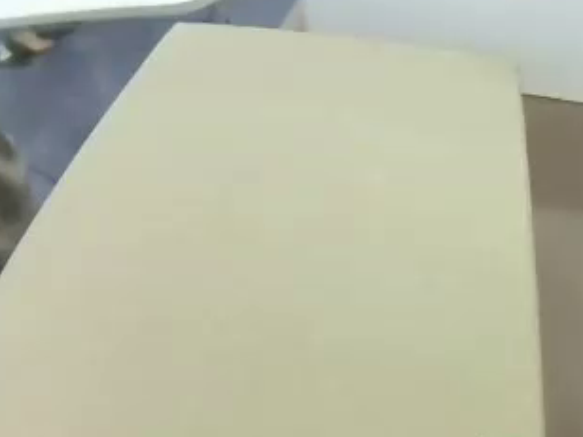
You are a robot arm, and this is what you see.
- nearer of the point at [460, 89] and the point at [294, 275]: point at [294, 275]
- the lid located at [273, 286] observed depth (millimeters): 268
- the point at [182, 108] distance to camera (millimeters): 362
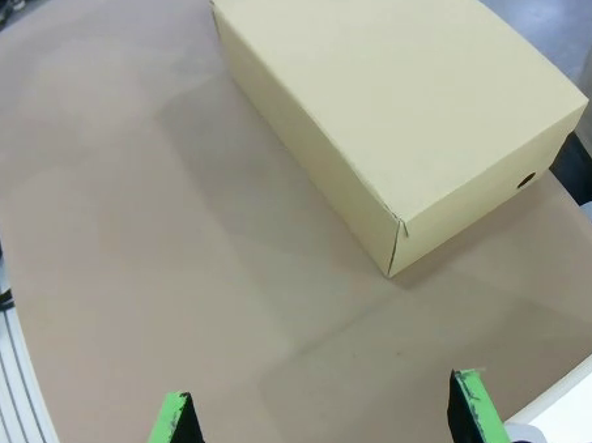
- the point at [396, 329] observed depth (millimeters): 417
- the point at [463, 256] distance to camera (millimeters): 440
